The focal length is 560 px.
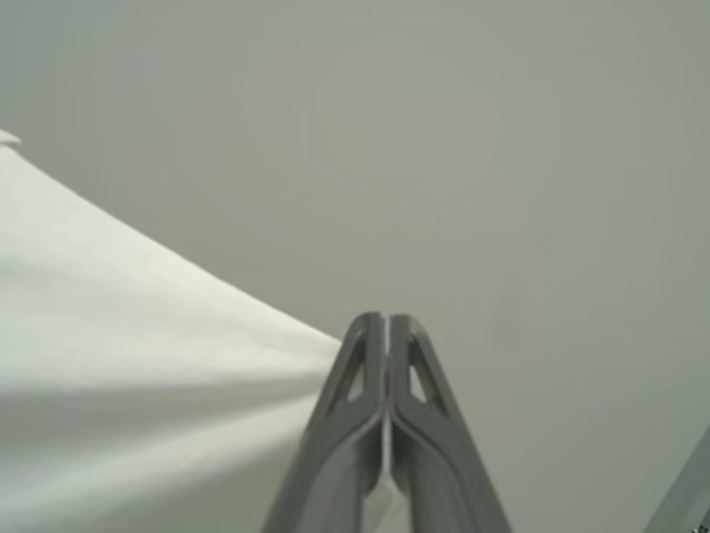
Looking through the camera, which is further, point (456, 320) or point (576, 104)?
point (456, 320)

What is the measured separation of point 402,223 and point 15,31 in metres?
0.345

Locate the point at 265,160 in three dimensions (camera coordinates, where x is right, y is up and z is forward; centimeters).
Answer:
(-7.2, 8.5, 45.3)

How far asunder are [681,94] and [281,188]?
0.312 meters

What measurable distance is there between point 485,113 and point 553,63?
2.33 inches

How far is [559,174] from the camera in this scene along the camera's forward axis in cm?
42.9

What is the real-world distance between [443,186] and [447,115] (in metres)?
0.055

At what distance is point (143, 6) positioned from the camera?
0.427m

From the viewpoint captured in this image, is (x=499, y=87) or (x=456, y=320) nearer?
(x=499, y=87)

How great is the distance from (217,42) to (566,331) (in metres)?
0.367

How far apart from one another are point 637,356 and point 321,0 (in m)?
0.385

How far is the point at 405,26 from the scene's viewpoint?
41.1 cm

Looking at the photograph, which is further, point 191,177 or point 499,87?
point 191,177

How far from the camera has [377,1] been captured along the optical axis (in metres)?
0.407

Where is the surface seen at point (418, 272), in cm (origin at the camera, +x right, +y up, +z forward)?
(5.4, -0.6, 46.5)

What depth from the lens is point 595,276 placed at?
0.447 meters

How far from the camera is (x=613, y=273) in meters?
0.445

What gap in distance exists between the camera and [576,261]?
0.446 metres

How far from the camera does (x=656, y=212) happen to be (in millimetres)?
427

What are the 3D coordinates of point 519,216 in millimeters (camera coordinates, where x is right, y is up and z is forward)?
(133, 40, 442)

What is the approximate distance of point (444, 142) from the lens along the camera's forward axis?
0.433 meters
